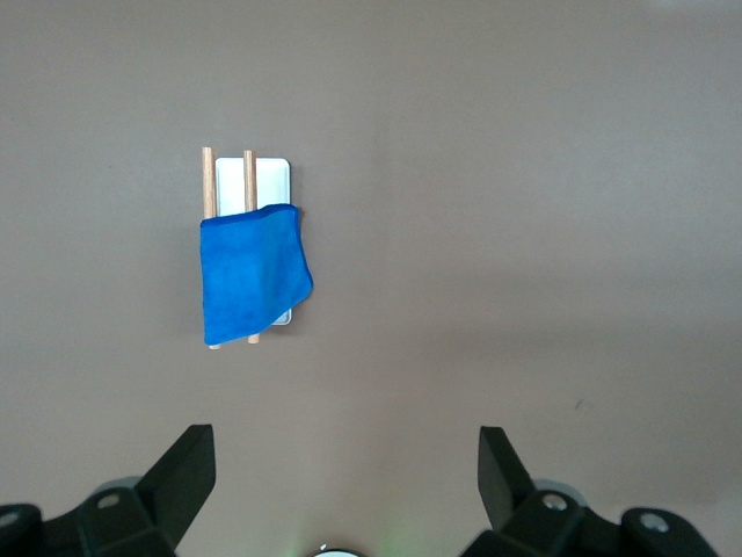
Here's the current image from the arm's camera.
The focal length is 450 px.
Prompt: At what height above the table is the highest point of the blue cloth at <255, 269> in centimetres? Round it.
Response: 13 centimeters

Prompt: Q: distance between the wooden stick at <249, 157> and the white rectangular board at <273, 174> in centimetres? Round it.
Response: 10 centimeters

